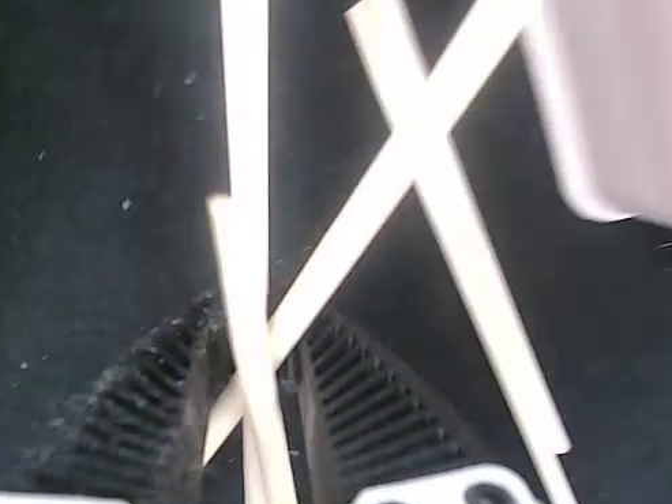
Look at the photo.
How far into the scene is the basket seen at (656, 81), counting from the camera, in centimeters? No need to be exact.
14
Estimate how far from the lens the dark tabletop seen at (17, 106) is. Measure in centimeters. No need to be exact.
14
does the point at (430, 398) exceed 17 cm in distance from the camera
no
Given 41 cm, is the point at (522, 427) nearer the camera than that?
yes
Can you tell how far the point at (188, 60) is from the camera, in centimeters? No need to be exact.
15
